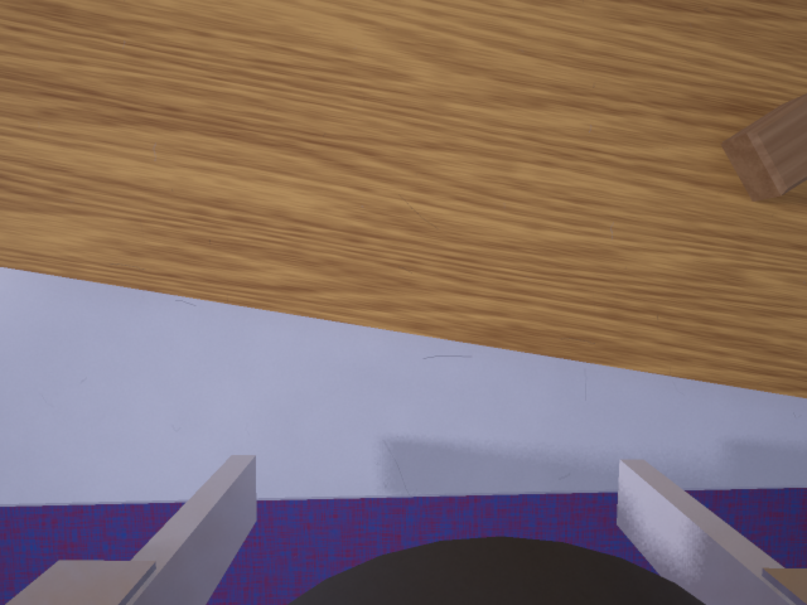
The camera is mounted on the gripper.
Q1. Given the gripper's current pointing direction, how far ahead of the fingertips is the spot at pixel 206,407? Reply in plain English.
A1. In the pointing direction, the distance still to close between the jaws and the spot at pixel 206,407 is 2.3 centimetres.

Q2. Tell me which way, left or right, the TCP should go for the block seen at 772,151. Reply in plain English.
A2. For alignment with the block seen at 772,151, the direction of travel is right.

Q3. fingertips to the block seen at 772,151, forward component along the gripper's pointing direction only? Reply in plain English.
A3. Depth-wise, along the approach, the block seen at 772,151 lies in front of the fingers by 1.1 centimetres.

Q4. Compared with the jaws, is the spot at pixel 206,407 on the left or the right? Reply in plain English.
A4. In this image, the spot at pixel 206,407 sits on the gripper's left.

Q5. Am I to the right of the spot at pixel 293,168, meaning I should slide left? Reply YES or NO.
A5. YES

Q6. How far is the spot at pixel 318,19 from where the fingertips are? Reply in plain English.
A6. Distance from the claw tips to the spot at pixel 318,19 is estimated at 14.8 centimetres.

